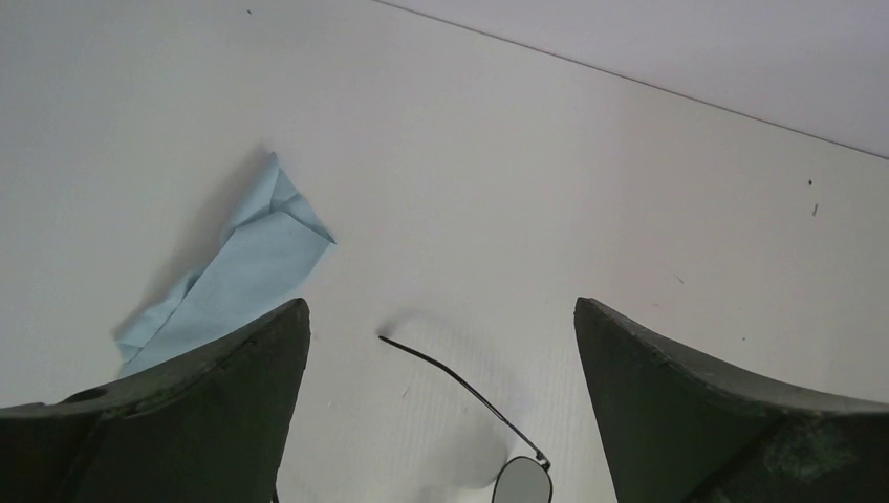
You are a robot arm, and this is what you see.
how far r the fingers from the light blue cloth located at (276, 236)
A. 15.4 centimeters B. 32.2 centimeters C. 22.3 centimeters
A
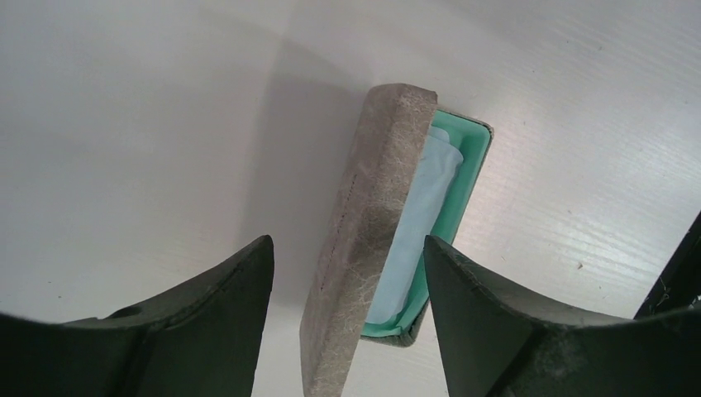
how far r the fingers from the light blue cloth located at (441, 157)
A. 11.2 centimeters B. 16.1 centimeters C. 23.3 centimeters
A
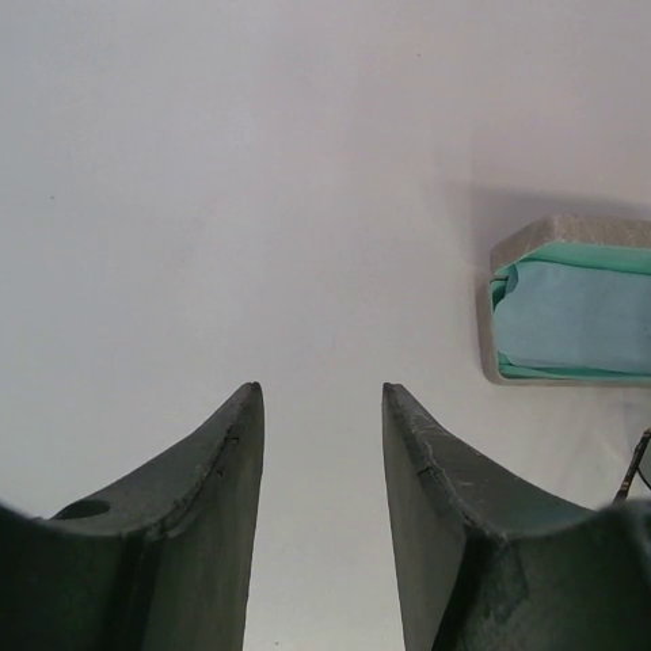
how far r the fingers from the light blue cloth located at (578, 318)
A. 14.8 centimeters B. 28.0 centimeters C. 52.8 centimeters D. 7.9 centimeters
B
